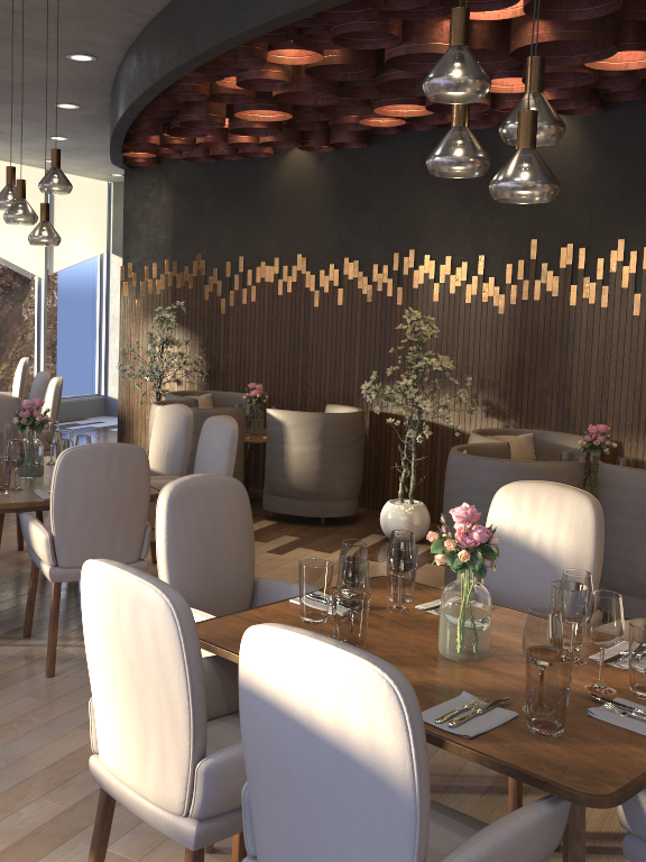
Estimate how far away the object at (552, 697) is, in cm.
220.4
